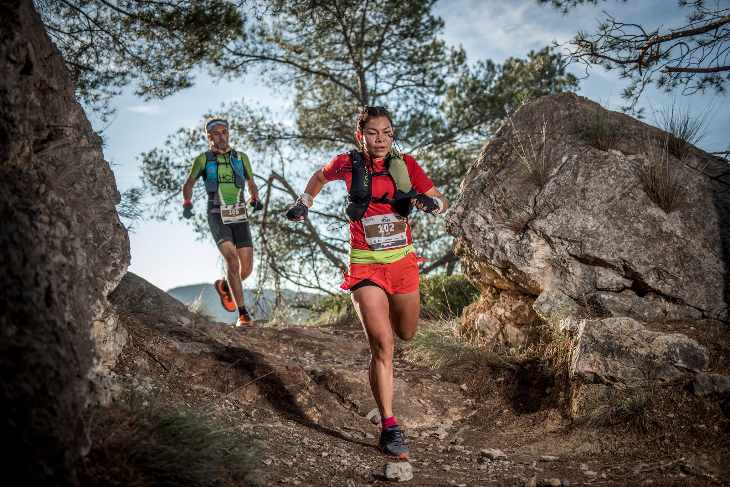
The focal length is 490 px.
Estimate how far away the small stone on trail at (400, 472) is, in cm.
311.1
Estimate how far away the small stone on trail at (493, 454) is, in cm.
368.0
